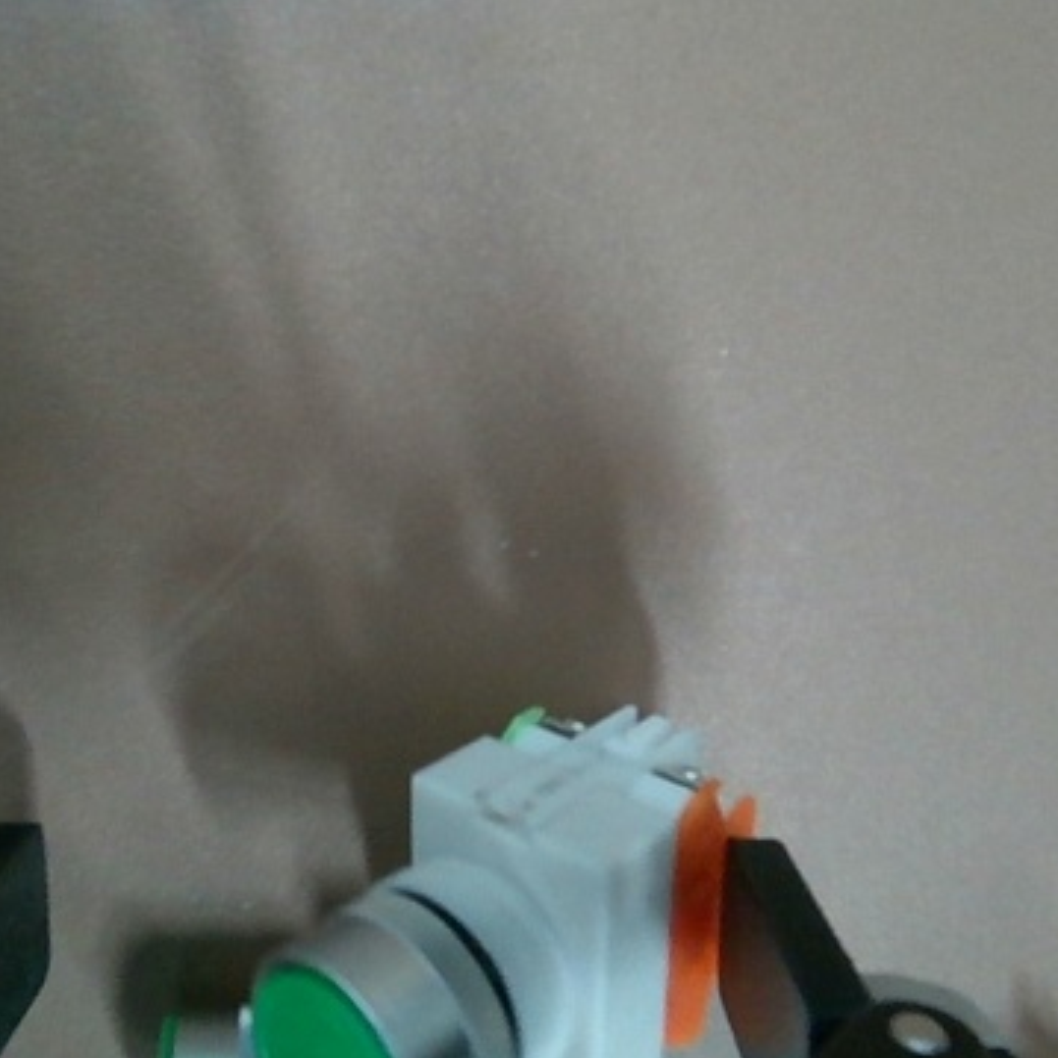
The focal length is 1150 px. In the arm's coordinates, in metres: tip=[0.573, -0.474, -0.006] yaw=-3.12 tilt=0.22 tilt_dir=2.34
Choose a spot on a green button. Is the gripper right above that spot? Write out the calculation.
Green button: at (520, 959)
Spot straight below the gripper: (380, 898)
Gap right in the image: about 0.012 m
Gap up in the image: about 0.017 m, ignoring height (the point only appears below the landing spot because of the viewpoint)
Image right, in the arm's axes = (cos(yaw), sin(yaw)) = (cos(-3.12), sin(-3.12)) = (-1.000, -0.022)
Image up, in the arm's axes = (-sin(yaw), cos(yaw)) = (0.022, -1.000)
Move = gap right * image right + gap up * image up = 0.012 * (-1.000, -0.022) + 0.017 * (0.022, -1.000) = (-0.012, -0.017) m
Target = tip + move = (0.573, -0.474) + (-0.012, -0.017) = (0.561, -0.491) m
Length of the move = sqrt((-0.012)^2 + (-0.017)^2) = 0.021 m
Lined up (within 0.02 m)? 0.021 >= 0.02, so no
